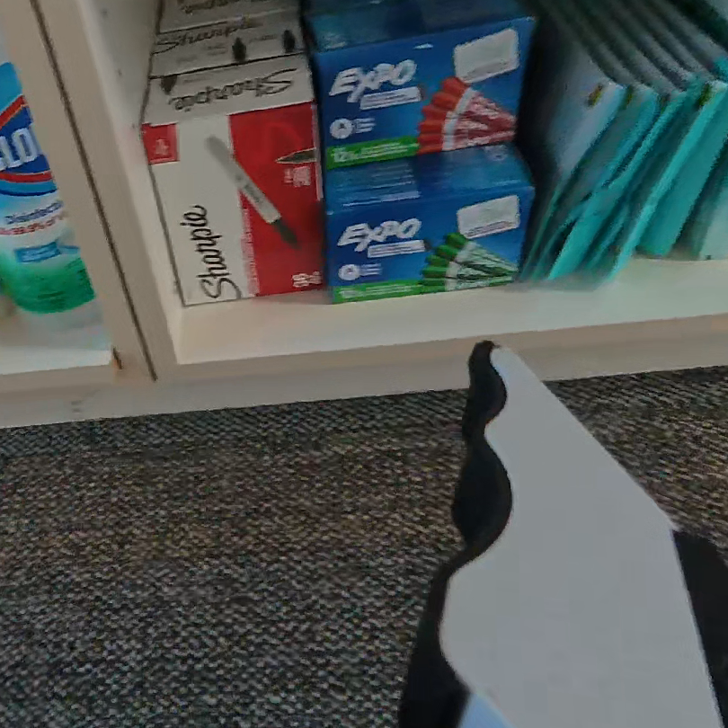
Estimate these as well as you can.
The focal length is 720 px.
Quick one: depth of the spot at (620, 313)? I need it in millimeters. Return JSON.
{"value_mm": 533}
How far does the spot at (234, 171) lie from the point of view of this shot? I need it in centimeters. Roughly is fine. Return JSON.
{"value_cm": 47}
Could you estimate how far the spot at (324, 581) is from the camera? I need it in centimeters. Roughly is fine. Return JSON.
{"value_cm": 51}
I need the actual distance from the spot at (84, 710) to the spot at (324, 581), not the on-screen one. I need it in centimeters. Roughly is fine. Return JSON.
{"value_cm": 18}
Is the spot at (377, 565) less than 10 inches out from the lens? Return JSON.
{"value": false}
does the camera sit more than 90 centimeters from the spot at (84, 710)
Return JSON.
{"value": false}
